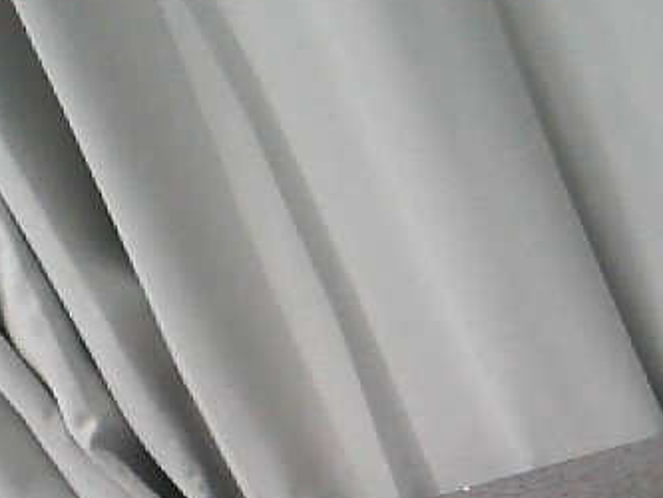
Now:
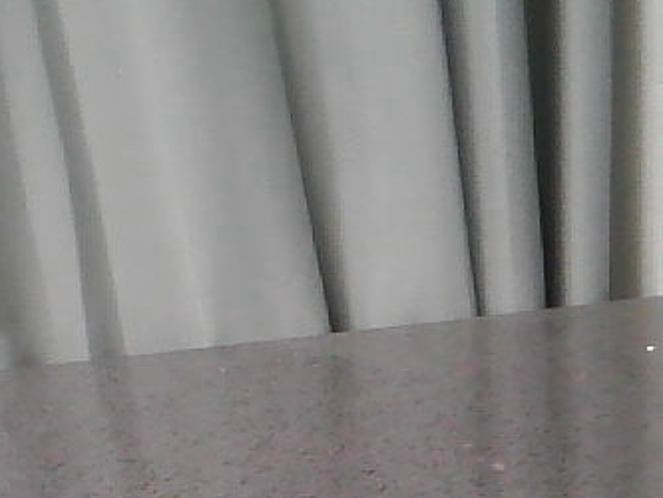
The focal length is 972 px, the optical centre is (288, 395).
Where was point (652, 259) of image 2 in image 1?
out of view
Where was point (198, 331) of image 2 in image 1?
[512, 455]
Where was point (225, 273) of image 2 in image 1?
[532, 392]
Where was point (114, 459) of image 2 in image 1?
out of view
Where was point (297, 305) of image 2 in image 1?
[622, 406]
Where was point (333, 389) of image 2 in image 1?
out of view
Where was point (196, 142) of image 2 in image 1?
[471, 268]
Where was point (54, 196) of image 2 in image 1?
[330, 349]
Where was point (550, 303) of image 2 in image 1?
out of view
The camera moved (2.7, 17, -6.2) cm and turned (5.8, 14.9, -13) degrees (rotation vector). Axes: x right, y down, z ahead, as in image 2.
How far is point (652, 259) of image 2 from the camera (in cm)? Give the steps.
Same point in image 1: out of view, so can't triangulate
Depth ≈ 72.6 cm
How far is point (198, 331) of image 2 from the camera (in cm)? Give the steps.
Same point in image 1: (512, 455)
Lens distortion: small
With the camera's turn undone = (512, 455) rotated by (-5.8, -14.9, 13) degrees = (228, 572)
Parallax in y = 572 - 331 = 241 px
Pixels from centre = 572 - 395 = 177 px
Depth = (focal length * move down - pixels from centre * move ahead) / parallax = (972 * 17 - 177 * (-6.2)) / 241 = (16524 - (-1097.4)) / 241 = 17621.4 / 241 = 73.1 cm
